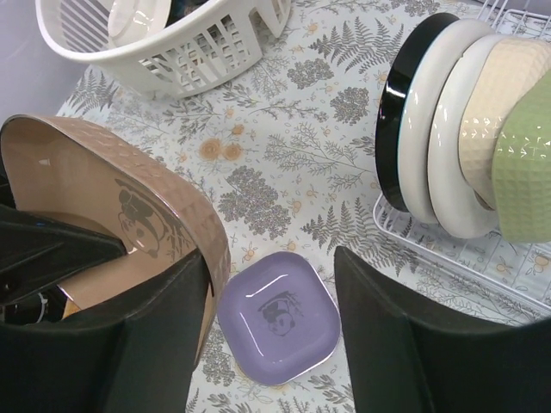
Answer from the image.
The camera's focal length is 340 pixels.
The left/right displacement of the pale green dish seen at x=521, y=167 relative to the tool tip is 0.186 m to the right.
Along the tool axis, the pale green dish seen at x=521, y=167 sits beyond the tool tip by 0.106 m.
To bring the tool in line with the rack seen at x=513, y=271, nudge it right.
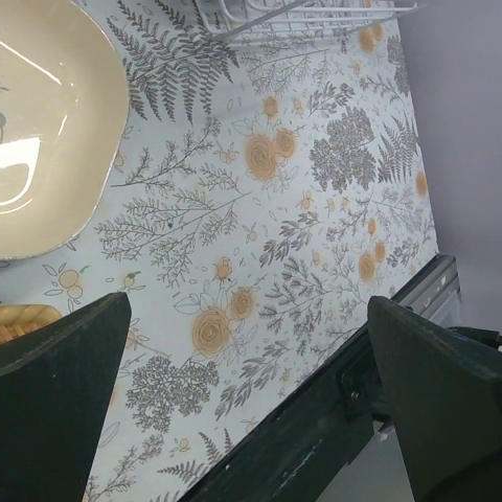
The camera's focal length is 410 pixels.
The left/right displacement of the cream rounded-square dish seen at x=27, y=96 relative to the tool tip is 0.128 m to the left.
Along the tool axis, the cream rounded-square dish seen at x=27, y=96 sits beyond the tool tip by 0.136 m.
